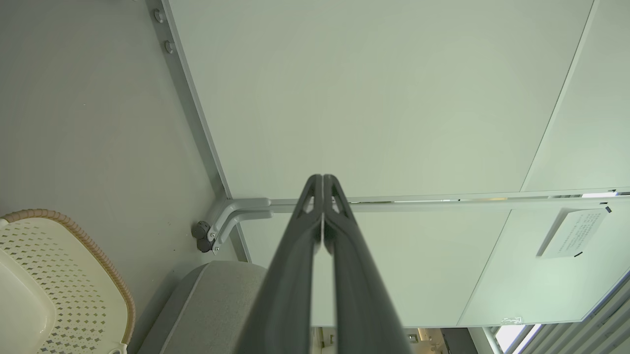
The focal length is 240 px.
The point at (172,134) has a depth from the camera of 746 mm.
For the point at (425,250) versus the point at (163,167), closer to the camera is the point at (163,167).
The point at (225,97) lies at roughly 759 mm from the camera.
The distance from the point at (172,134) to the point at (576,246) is 1696 mm.
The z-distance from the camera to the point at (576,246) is 1019 mm.
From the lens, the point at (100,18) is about 507 mm away.
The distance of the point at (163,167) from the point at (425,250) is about 1089 mm.
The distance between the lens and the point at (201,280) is 671 mm.
